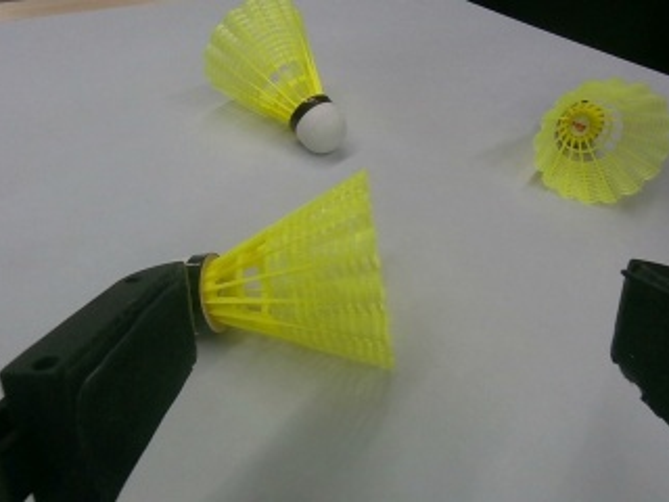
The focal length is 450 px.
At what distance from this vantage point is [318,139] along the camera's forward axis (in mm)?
232

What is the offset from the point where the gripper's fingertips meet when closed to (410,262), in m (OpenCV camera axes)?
(0.017, -0.002, 0.082)

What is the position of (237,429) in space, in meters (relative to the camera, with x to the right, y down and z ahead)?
(-0.029, 0.054, 0.137)

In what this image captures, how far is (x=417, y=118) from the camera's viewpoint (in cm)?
28.5

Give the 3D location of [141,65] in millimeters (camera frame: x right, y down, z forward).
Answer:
(-123, -119, 294)

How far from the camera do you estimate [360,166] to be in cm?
24.1

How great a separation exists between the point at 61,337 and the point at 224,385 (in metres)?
0.089

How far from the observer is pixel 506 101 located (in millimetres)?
319

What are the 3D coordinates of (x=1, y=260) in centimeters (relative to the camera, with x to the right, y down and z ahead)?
(-12.3, 0.4, 17.2)

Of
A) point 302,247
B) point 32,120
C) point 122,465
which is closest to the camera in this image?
point 122,465

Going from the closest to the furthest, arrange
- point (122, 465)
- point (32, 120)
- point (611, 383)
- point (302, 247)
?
point (122, 465), point (302, 247), point (611, 383), point (32, 120)

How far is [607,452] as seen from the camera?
0.142m

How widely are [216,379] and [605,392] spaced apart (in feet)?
0.448

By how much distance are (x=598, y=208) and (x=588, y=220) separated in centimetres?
1.6

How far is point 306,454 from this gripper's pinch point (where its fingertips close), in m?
0.063

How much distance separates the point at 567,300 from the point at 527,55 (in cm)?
28.9

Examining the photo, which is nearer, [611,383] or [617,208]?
[611,383]

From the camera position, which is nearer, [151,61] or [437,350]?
[437,350]

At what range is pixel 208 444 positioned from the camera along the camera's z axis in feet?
0.436

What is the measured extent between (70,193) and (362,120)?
16.2 cm

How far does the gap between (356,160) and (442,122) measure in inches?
3.07

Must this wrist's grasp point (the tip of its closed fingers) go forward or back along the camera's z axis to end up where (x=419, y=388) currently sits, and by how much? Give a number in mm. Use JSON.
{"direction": "forward", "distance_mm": 41}

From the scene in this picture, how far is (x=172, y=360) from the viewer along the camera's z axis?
0.079 m

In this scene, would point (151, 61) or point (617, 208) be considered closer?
point (617, 208)

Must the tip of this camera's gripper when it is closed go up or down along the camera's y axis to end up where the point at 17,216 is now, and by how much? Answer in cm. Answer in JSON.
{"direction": "up", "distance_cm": 2.1}

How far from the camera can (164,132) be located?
0.243 m

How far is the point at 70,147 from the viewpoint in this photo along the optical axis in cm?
22.5
